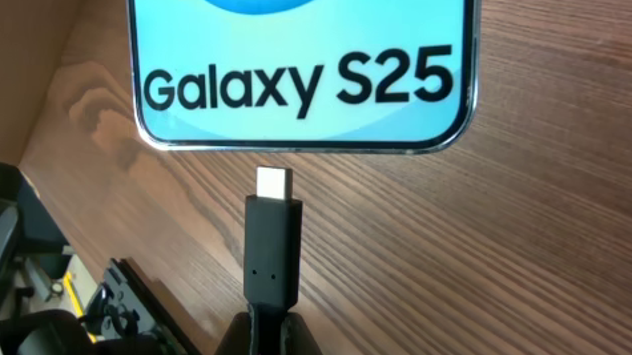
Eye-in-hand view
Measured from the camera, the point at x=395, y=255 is 316 millimeters away.
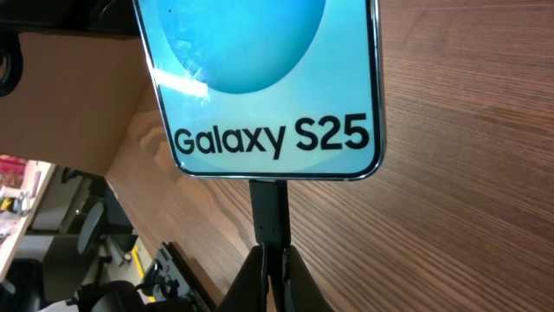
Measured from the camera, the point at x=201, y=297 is 391 millimeters away.
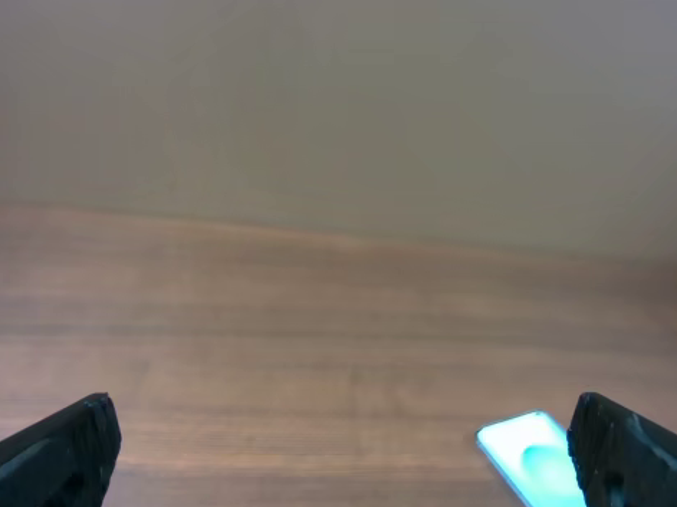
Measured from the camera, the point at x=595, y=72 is 576 millimeters away.
